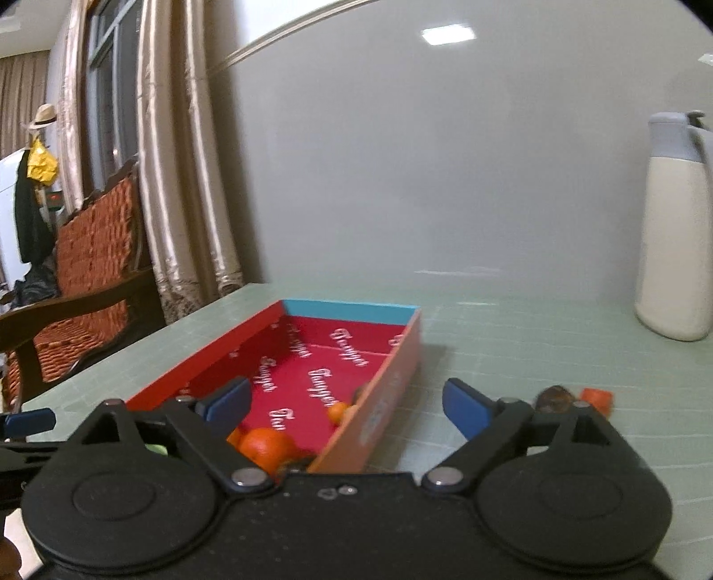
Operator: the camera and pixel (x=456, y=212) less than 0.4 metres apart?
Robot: No
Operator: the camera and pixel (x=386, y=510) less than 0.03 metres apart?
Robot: No
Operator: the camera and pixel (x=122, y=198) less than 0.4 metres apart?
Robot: No
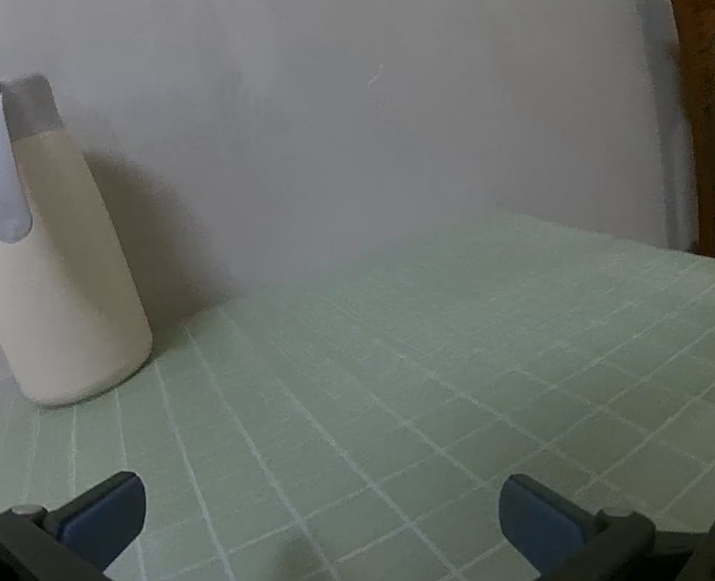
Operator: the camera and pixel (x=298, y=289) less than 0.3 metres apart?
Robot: No
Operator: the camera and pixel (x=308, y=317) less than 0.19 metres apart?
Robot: No
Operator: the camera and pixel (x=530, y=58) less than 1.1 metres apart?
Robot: Yes
